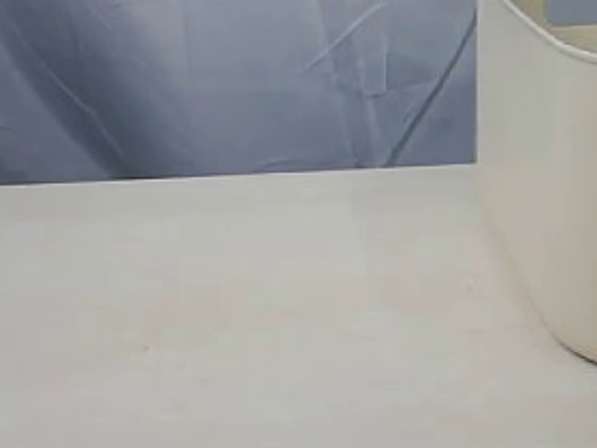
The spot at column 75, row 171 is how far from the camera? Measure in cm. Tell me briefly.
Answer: The camera is 95.0 cm from the spot at column 75, row 171.
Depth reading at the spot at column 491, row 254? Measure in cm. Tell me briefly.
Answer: It's 58.7 cm away.
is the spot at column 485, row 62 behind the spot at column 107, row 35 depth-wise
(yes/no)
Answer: No
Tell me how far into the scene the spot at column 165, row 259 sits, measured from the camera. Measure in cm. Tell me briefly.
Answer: Estimated at 58.7 cm.
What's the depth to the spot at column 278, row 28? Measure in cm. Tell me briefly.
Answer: The spot at column 278, row 28 sits about 81.6 cm away.
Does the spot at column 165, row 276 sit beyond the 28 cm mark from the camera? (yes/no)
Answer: Yes
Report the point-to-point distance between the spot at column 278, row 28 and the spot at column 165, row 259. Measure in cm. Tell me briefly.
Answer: Looks like 29.0 cm.
